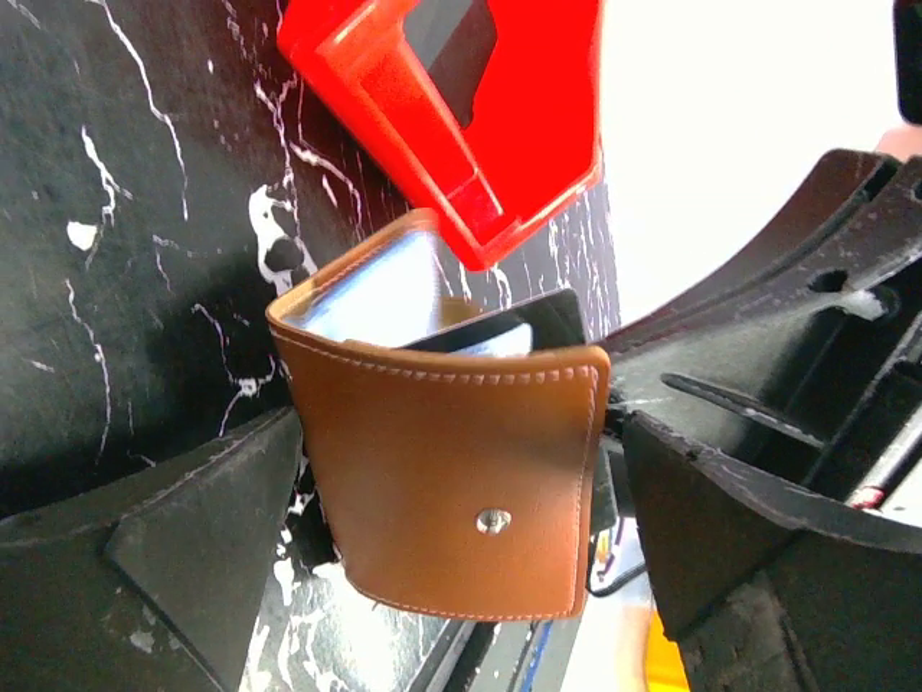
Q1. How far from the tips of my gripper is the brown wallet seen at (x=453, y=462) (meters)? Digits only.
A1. 0.015

